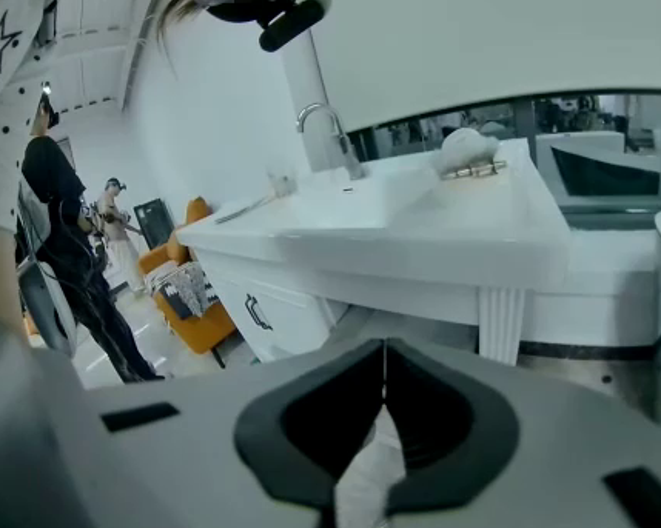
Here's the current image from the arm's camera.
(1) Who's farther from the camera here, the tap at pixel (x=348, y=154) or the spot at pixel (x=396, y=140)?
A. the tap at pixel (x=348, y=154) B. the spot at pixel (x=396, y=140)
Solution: B
